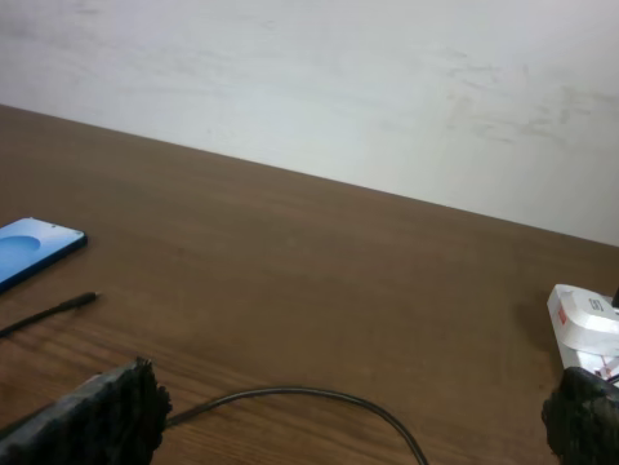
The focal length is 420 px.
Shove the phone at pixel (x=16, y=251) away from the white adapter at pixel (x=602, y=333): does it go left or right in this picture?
left
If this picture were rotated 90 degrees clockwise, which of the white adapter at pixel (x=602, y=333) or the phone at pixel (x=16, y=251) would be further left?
the white adapter
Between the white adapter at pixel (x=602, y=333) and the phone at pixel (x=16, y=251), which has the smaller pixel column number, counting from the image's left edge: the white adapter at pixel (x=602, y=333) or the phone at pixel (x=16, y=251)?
the phone
